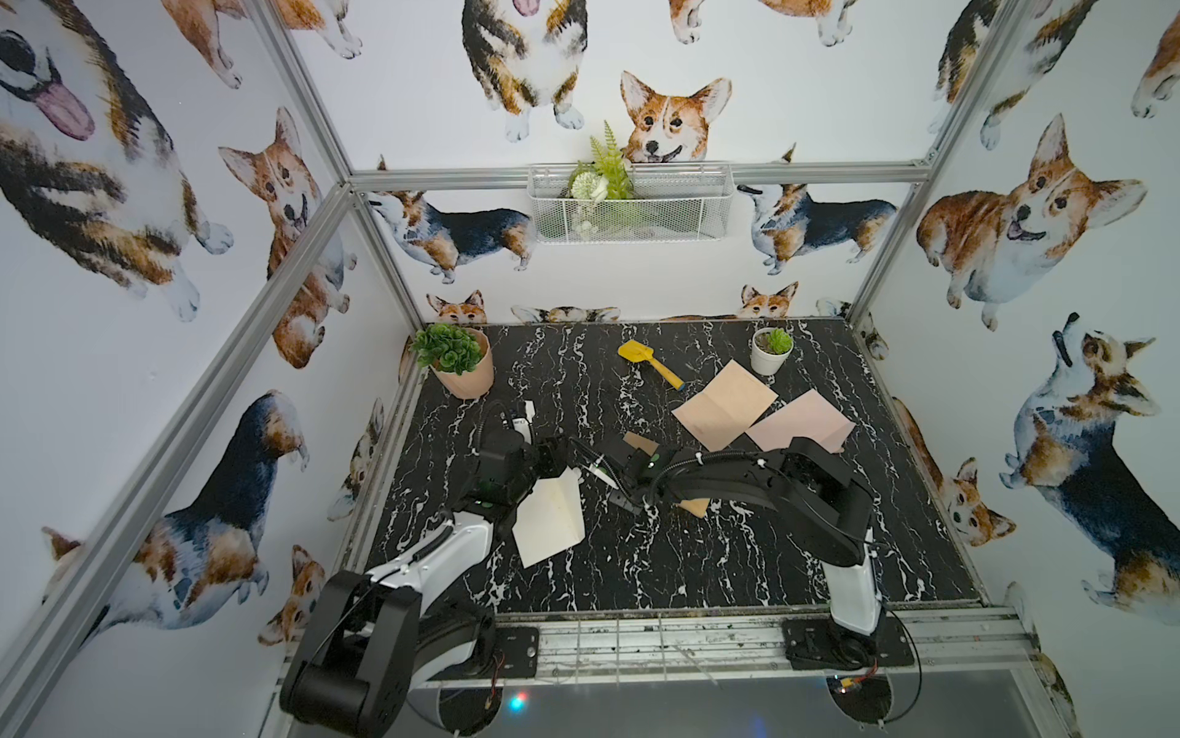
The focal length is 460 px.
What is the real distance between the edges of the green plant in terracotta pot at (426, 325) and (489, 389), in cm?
18.9
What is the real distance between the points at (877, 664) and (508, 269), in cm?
107.0
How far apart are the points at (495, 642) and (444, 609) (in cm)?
10.4
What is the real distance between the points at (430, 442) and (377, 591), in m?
0.588
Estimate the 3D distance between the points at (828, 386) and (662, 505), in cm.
63.8
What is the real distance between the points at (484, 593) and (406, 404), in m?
0.504
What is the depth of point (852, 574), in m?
0.542
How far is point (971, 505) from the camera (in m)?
0.890
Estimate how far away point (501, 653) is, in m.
0.748
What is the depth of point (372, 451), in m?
1.038
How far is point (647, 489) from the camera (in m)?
0.668
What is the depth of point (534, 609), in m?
0.801
